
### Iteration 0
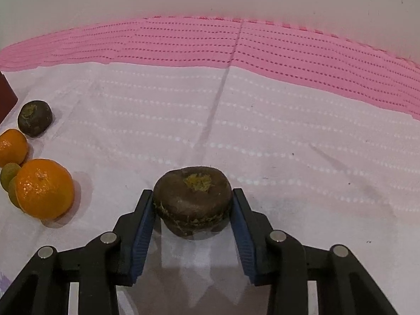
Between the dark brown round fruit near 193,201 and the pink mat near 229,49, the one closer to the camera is the dark brown round fruit.

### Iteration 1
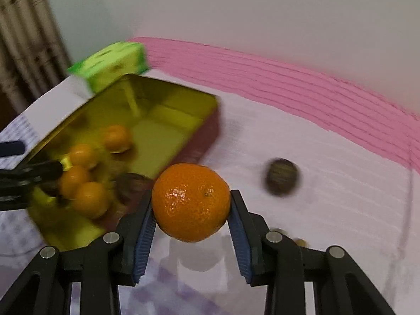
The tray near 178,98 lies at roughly 30 centimetres from the camera.
